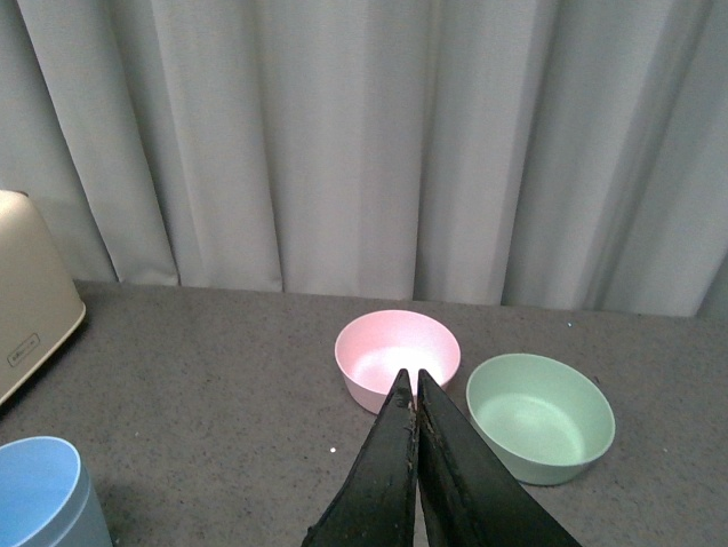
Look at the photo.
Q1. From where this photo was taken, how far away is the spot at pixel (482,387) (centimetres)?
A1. 41.6 centimetres.

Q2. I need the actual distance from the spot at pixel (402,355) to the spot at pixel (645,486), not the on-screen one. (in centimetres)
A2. 23.7 centimetres.

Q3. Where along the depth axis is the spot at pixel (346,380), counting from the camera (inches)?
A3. 16.3 inches.

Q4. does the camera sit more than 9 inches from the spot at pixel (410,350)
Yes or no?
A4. Yes.

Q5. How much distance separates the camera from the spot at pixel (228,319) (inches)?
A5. 21.4 inches.

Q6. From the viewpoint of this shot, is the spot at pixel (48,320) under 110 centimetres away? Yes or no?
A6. Yes.

